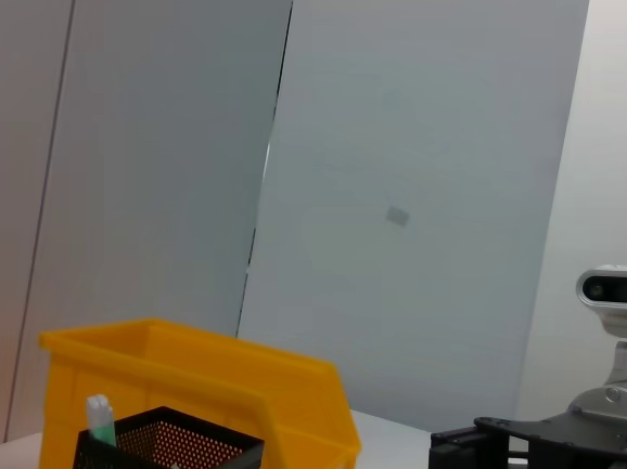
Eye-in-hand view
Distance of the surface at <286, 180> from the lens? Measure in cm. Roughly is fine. 95 centimeters or so.
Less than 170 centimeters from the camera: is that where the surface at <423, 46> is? Yes
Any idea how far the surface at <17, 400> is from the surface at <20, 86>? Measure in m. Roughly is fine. Around 0.27 meters.
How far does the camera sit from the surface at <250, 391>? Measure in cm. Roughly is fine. 42 centimeters, roughly.
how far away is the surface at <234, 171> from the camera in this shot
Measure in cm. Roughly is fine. The surface at <234, 171> sits about 87 centimeters away.
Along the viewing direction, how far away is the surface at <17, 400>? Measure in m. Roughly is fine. The surface at <17, 400> sits about 0.58 meters away.
